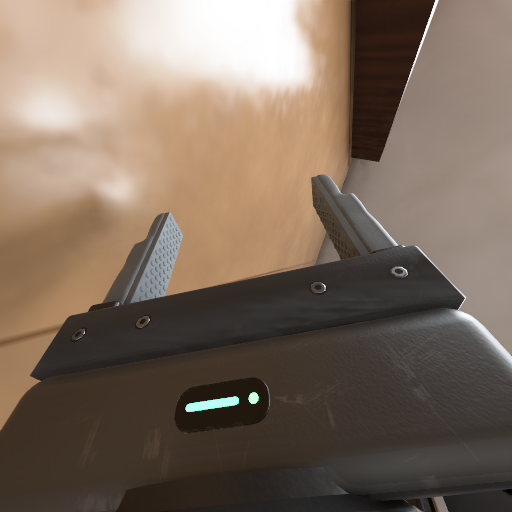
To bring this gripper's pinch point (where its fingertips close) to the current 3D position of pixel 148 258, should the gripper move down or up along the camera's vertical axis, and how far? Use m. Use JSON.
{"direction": "down", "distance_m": 0.033}

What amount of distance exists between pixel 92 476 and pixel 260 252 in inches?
15.89

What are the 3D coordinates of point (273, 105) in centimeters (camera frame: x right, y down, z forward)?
(2.3, -19.7, 29.8)

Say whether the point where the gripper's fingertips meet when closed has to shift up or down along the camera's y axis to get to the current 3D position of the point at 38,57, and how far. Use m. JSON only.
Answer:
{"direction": "up", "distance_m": 0.056}

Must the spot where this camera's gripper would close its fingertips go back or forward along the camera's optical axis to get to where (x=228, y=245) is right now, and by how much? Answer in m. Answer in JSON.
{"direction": "forward", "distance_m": 0.166}

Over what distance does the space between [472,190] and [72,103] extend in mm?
1486

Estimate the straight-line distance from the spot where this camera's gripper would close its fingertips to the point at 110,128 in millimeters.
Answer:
91

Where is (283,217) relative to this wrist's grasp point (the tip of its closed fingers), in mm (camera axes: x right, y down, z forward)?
(69, -53, 348)

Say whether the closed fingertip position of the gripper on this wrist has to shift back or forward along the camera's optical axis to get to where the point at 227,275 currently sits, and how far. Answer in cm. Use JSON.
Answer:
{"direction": "forward", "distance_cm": 19.4}

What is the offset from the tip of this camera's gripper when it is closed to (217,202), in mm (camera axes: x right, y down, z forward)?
(-35, -29, 109)

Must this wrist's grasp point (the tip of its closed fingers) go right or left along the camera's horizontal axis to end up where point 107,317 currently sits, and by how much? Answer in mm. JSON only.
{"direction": "left", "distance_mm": 37}

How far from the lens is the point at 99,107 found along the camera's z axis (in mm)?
127

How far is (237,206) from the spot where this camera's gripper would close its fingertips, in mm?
157

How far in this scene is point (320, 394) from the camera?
0.042m

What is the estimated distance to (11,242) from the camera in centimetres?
11.3

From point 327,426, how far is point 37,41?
0.173m

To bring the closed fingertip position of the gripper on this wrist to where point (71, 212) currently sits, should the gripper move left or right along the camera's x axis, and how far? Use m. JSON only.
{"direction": "left", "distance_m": 0.098}

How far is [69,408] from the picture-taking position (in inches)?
2.00

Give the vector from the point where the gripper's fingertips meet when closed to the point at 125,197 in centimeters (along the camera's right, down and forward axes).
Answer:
(-8.2, -0.9, 0.9)

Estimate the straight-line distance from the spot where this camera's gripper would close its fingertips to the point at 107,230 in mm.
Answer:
93
